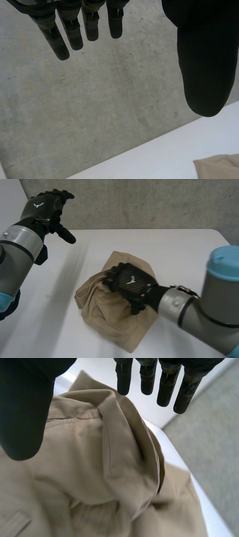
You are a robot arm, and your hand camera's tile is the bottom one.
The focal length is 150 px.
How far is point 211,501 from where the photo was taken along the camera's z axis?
2.036ft

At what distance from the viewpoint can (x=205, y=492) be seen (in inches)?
25.50

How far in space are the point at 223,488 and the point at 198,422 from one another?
13.98 inches

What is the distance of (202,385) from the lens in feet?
2.637

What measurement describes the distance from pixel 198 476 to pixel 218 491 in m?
0.102

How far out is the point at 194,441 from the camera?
768 mm

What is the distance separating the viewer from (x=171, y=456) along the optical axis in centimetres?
72.6

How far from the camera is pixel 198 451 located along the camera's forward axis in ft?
2.415

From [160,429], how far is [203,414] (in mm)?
249

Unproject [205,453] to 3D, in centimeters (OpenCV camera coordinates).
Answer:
(42.0, 3.4, 70.5)

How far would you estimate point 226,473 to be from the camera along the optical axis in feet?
1.997

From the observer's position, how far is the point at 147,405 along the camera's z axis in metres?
0.820

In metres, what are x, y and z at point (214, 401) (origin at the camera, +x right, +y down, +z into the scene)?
(0.498, -0.234, 0.754)

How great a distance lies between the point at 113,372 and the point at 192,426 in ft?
1.659

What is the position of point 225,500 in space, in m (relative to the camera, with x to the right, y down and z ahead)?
(0.430, 0.216, 0.583)

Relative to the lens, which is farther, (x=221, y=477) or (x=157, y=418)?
(x=157, y=418)

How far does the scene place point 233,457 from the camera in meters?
0.608

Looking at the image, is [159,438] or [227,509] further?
[159,438]

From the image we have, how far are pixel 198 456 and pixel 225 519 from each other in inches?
11.09

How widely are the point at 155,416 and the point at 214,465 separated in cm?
40.6
